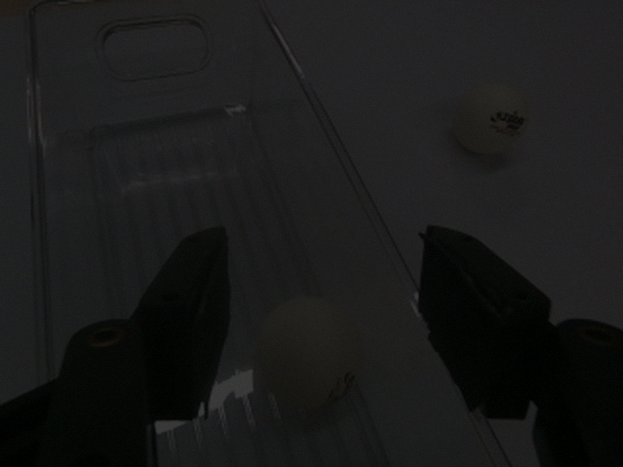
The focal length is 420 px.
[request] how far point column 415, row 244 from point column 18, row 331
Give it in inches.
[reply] 7.4 inches
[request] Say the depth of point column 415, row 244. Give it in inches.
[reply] 8.7 inches
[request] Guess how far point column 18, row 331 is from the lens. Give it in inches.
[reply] 6.7 inches
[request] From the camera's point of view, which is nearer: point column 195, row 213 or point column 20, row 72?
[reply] Point column 195, row 213
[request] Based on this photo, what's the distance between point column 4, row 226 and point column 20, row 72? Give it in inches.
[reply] 4.4 inches
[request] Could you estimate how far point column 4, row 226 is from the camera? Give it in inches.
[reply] 7.6 inches
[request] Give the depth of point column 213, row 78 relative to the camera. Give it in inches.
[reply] 10.3 inches
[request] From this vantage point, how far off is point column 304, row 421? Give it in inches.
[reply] 6.6 inches
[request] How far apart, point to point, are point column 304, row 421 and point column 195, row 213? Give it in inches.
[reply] 4.4 inches
